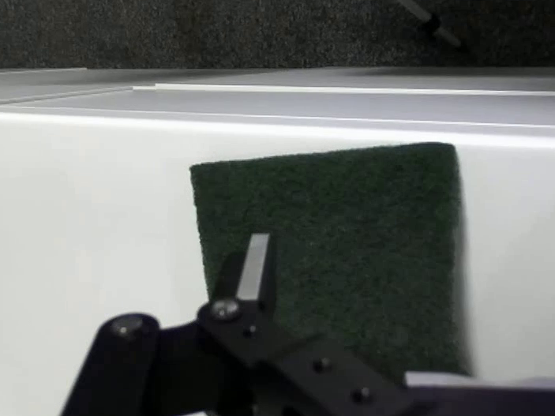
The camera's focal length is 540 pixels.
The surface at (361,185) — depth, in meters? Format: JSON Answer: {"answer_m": 0.228}
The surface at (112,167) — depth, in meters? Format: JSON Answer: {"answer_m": 0.294}
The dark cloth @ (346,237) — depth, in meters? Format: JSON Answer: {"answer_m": 0.237}
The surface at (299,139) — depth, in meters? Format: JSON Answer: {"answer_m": 0.239}
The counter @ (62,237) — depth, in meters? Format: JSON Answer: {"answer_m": 0.326}
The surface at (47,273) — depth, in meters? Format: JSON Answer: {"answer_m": 0.341}
